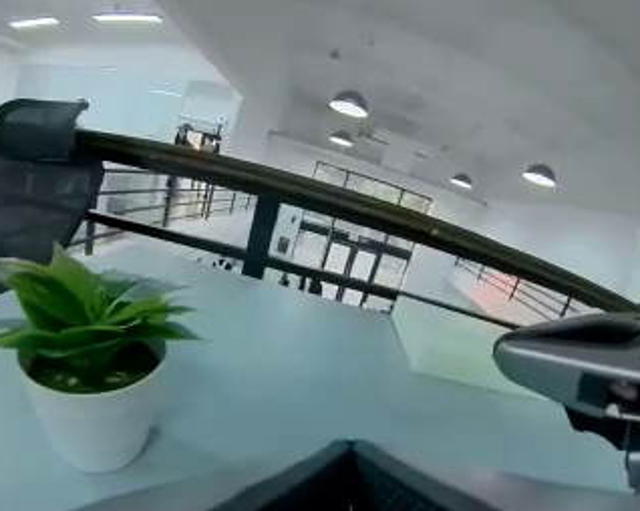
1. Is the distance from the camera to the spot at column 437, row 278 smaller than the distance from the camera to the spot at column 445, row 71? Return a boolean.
False
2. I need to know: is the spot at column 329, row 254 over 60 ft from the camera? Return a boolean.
False
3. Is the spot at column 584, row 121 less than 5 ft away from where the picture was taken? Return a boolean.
False
